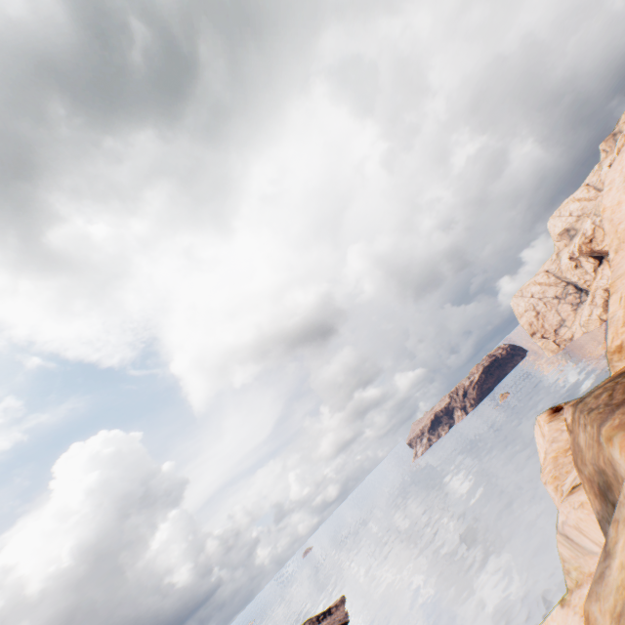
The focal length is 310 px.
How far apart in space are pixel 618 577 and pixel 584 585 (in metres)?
8.91

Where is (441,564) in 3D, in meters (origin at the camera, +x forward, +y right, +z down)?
(67.75, 28.05, 54.73)

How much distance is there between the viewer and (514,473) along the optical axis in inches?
2933

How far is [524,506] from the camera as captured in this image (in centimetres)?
5966

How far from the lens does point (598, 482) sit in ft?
24.0

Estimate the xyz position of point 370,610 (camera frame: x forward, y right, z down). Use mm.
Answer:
(78625, 14619, 75062)

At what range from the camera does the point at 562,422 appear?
20.5m

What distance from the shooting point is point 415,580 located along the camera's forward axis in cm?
7194

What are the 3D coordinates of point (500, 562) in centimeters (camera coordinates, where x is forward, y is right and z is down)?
(5234, 3149, 4179)

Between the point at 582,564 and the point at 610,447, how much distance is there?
819 cm

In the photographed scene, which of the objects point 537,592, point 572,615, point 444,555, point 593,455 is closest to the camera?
point 593,455

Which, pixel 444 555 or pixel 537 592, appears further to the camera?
pixel 444 555

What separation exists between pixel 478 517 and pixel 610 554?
8532cm

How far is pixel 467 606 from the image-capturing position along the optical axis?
50219 mm

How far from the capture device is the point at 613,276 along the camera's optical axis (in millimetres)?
13984

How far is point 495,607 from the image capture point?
45031mm

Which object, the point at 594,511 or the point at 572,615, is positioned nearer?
the point at 594,511

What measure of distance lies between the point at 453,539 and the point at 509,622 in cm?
3464

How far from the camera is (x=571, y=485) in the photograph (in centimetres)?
1323

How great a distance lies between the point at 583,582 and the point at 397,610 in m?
79.4

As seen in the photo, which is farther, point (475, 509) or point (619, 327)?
point (475, 509)

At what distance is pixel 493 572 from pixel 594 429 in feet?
210

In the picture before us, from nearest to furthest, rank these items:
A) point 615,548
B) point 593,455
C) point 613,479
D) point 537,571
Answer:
1. point 615,548
2. point 613,479
3. point 593,455
4. point 537,571
